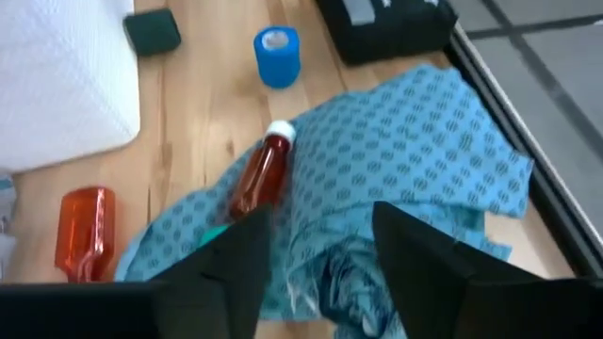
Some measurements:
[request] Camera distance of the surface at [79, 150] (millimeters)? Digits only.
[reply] 302
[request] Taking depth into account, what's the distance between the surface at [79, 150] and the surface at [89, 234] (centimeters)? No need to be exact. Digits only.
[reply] 10
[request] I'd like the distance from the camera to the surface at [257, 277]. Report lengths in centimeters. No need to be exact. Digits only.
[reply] 8
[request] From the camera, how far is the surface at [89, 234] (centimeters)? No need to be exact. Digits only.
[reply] 25
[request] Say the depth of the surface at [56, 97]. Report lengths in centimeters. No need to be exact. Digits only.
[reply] 24
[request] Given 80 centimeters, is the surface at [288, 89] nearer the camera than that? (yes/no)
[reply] yes
